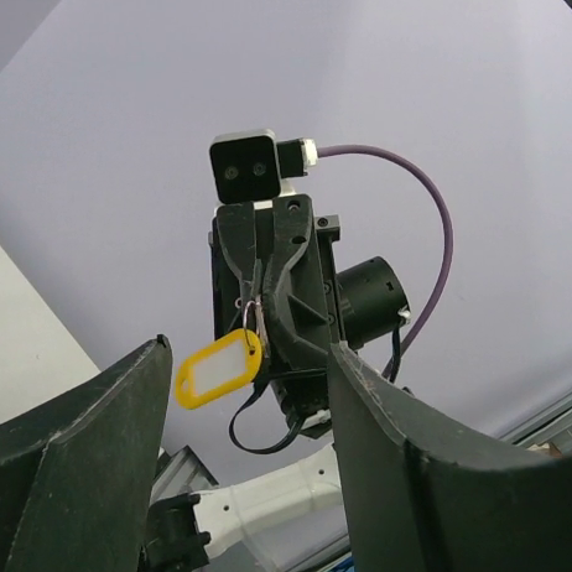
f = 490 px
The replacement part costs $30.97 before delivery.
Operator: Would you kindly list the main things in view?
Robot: Robot arm, gripper fingers, key tag, camera, cables
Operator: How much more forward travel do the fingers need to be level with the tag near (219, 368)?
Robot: ~7 mm
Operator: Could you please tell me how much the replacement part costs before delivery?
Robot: The replacement part costs $30.97 before delivery.
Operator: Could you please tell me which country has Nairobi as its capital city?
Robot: Nairobi is the capital city of Kenya.
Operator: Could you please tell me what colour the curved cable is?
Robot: The curved cable is purple.
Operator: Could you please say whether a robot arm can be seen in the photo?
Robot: Yes, a robot arm can be seen in the photo.
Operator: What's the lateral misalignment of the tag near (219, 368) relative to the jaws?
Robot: Left 10 mm
